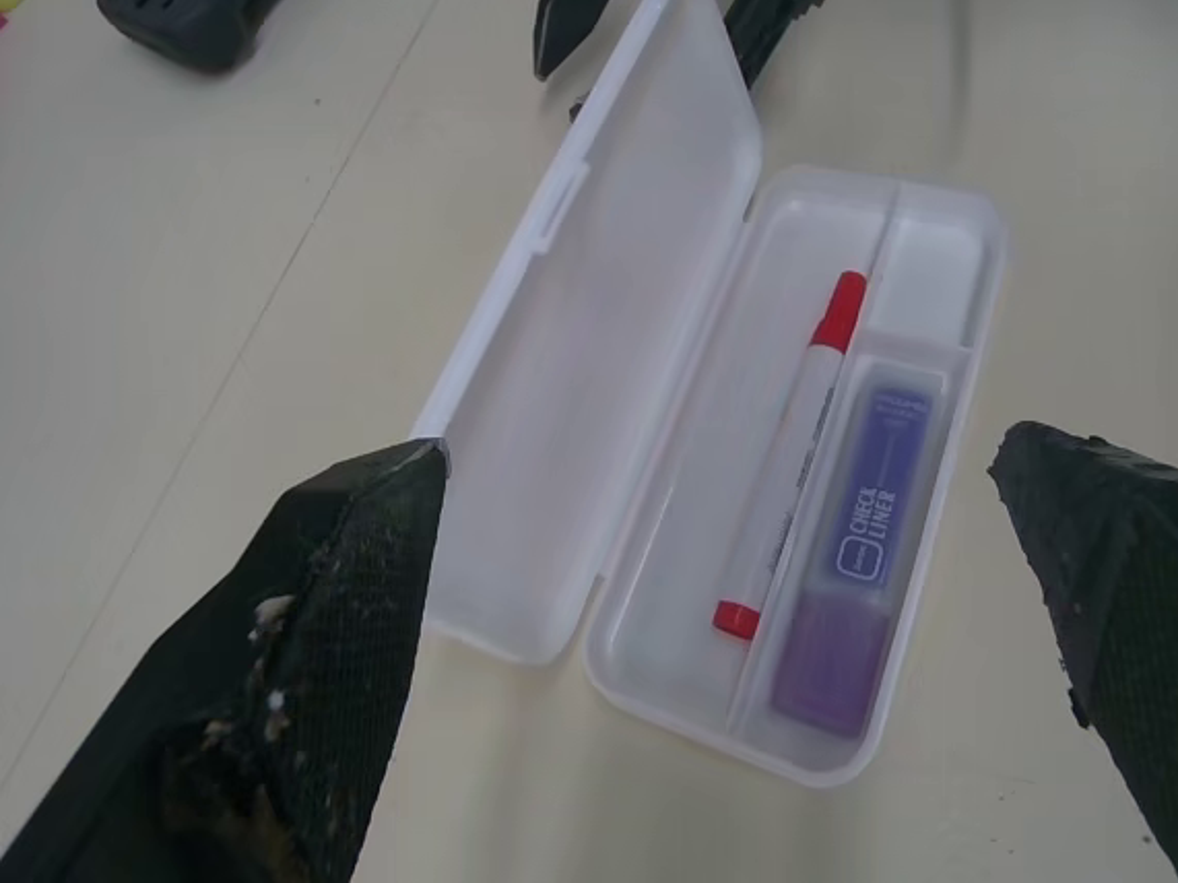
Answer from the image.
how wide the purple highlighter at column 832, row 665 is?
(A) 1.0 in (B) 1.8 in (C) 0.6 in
A
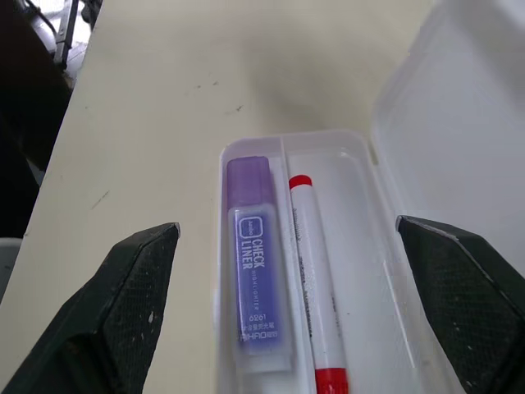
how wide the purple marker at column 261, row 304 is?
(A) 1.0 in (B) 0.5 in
A
